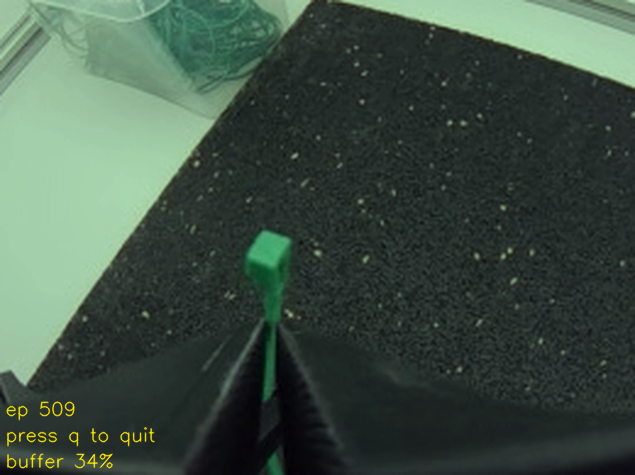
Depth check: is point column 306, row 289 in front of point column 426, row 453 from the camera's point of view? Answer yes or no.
No.
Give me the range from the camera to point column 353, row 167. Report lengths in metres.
0.441 m.
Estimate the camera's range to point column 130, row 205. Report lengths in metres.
0.488 m.
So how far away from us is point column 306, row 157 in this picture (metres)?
0.455 m.
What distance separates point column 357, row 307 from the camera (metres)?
0.389 m.
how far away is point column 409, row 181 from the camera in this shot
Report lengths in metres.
0.424 m.
